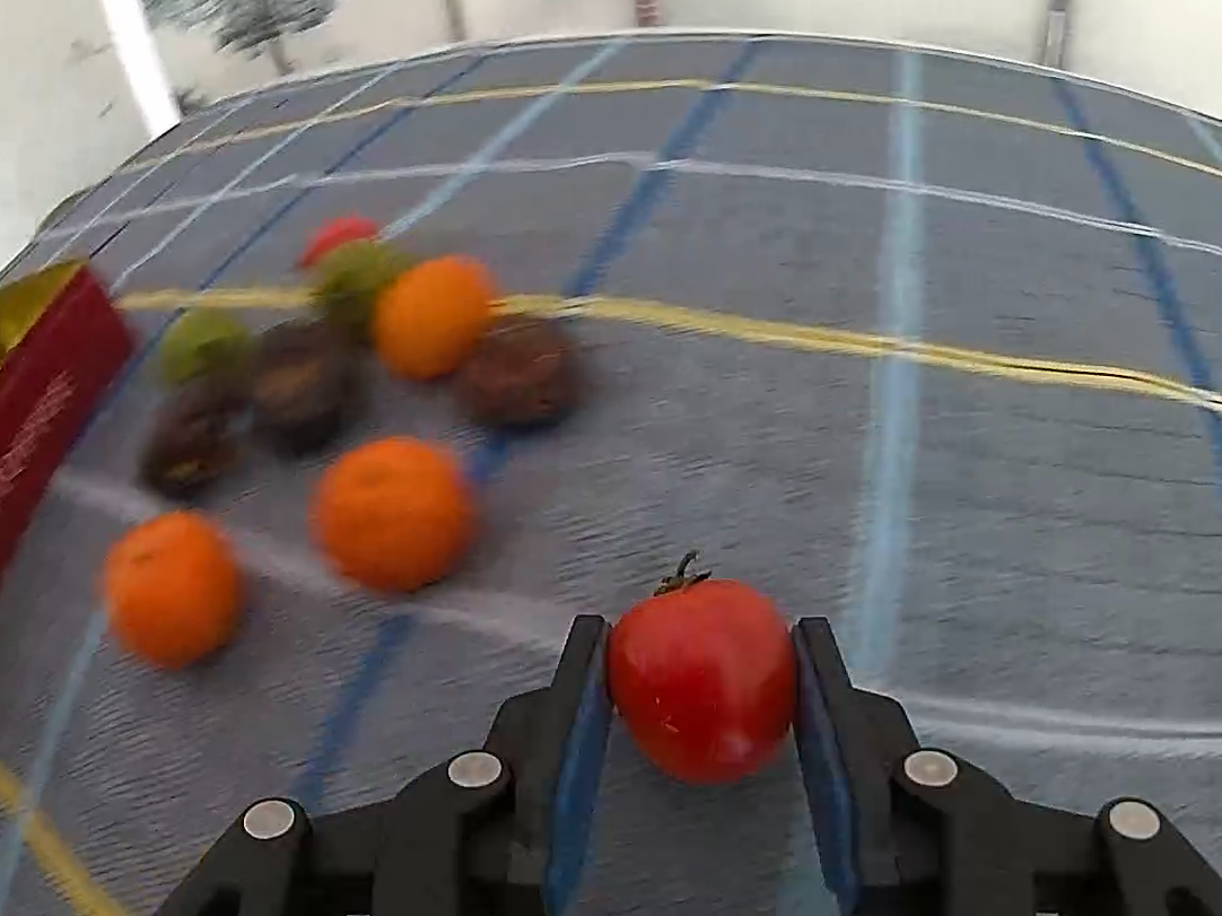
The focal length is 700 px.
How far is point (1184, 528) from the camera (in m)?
0.147
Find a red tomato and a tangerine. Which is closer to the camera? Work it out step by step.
Red tomato: at (700, 659), depth ≈ 10.0 cm
Tangerine: at (393, 521), depth ≈ 13.8 cm
Depths: 10.0 < 13.8
Closer to the camera: red tomato
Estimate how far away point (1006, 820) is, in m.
0.064
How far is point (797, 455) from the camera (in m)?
0.173
